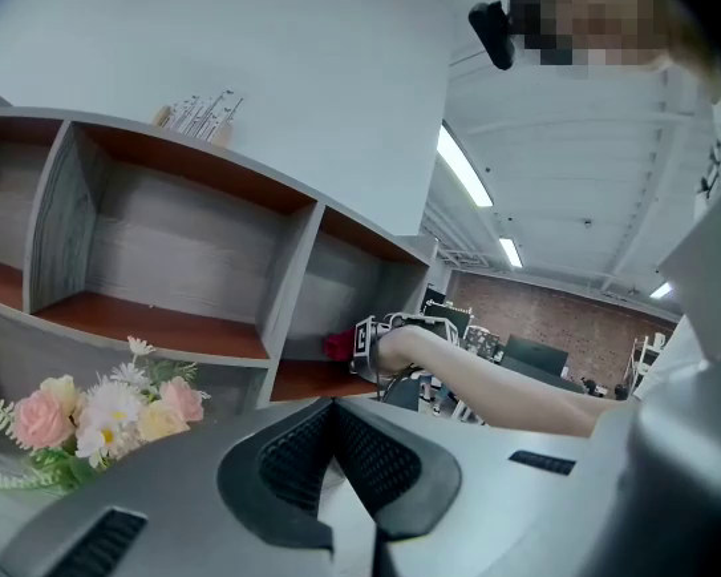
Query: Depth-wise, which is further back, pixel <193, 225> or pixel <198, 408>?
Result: pixel <193, 225>
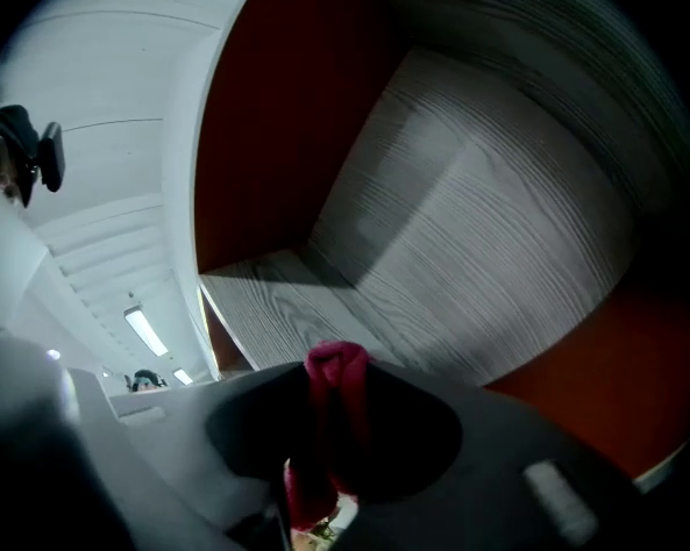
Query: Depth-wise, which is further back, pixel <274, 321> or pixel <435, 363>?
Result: pixel <435, 363>
